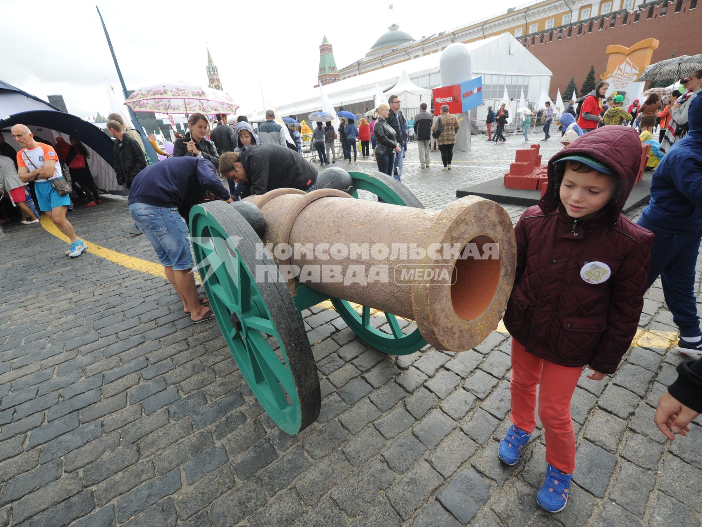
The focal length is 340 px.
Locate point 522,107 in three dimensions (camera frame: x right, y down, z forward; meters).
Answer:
(12.84, -11.77, 26.30)

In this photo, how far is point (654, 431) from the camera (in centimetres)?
198

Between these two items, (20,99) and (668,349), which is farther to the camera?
(20,99)

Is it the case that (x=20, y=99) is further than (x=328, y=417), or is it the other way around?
(x=20, y=99)

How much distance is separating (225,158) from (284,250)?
1812 mm

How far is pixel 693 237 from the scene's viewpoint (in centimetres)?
225

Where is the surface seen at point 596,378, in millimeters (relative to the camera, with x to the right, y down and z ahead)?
(1048, 493, 1504)

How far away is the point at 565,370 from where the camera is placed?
1519mm

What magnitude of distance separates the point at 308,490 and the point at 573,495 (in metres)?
1.30

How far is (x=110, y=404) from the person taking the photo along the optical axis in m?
2.44

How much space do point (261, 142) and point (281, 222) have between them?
761 centimetres

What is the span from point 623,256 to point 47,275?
6714 mm

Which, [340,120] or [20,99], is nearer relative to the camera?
[20,99]

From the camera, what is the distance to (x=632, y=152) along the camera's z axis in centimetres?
122

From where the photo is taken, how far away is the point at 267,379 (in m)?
2.12

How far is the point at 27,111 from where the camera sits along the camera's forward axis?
7.83 m

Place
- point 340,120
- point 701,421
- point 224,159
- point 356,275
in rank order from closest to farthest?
point 356,275 < point 701,421 < point 224,159 < point 340,120

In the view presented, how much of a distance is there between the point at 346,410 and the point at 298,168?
2379mm

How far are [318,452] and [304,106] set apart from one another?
31.1m

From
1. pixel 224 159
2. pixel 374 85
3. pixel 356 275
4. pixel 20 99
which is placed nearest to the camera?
pixel 356 275

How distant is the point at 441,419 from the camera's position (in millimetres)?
2154

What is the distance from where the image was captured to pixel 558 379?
1.54 metres

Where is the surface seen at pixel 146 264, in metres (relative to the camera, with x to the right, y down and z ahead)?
(-3.15, 0.02, 5.15)
